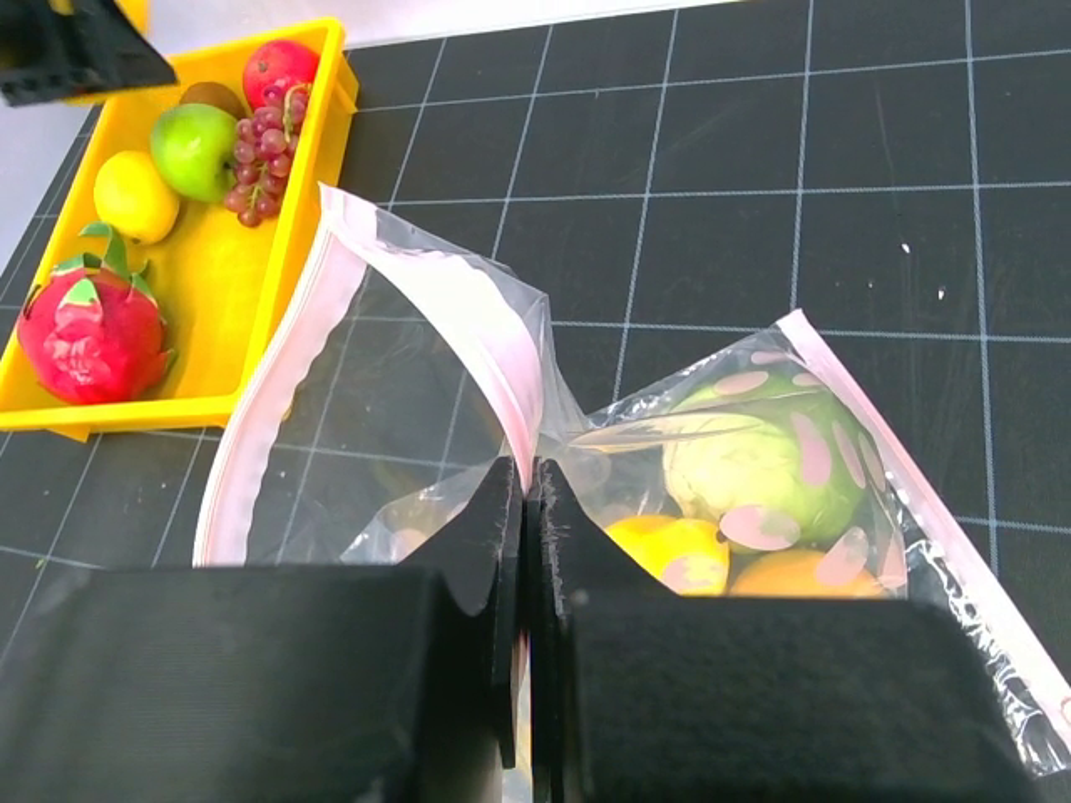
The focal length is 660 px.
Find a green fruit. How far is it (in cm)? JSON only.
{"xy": [191, 143], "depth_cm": 53.9}
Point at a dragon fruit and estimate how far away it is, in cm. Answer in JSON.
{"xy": [91, 330], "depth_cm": 46.6}
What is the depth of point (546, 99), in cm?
54.1
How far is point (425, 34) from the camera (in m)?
0.61
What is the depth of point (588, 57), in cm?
54.6
